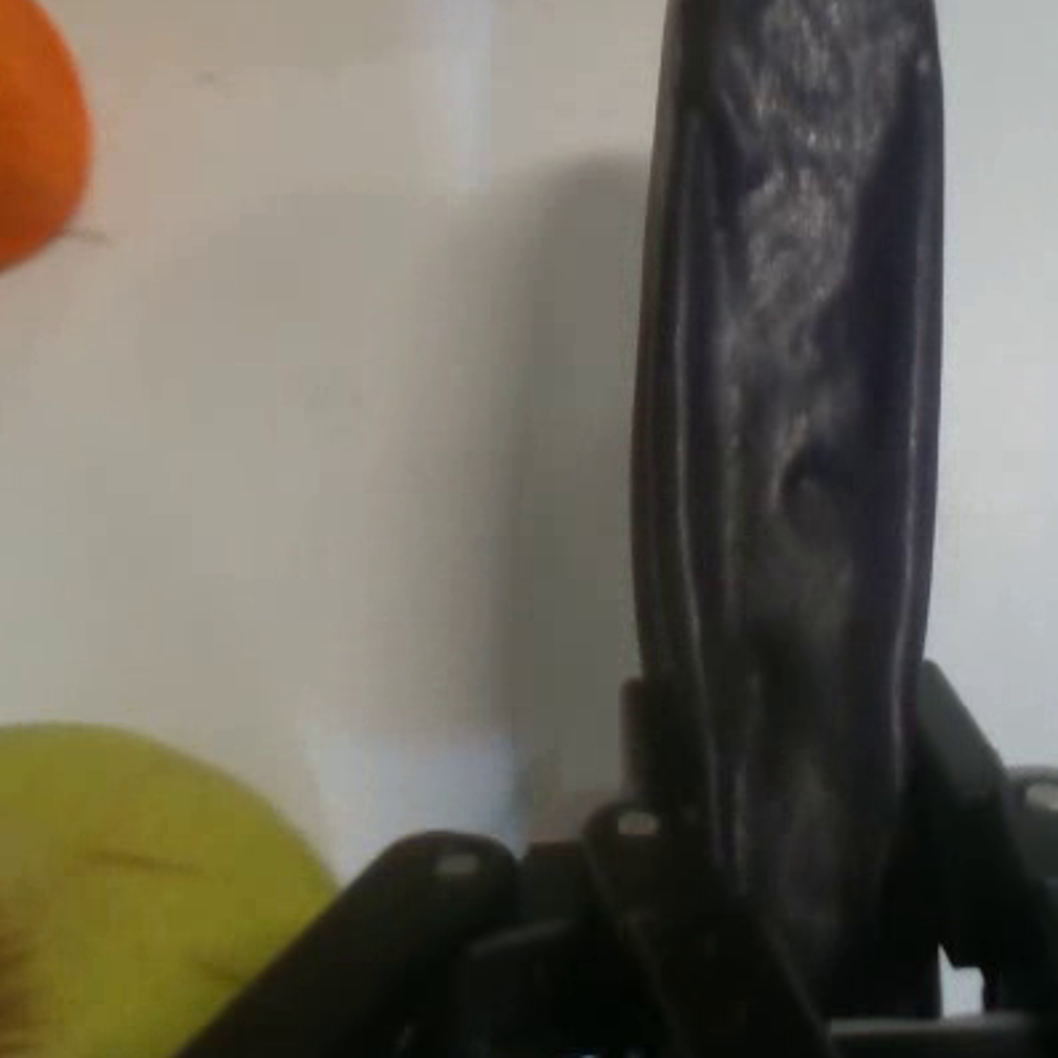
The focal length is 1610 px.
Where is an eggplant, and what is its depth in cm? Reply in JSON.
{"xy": [790, 321], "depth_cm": 17.5}
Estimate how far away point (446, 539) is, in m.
0.257
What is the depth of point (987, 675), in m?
0.257
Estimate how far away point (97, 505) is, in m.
0.256
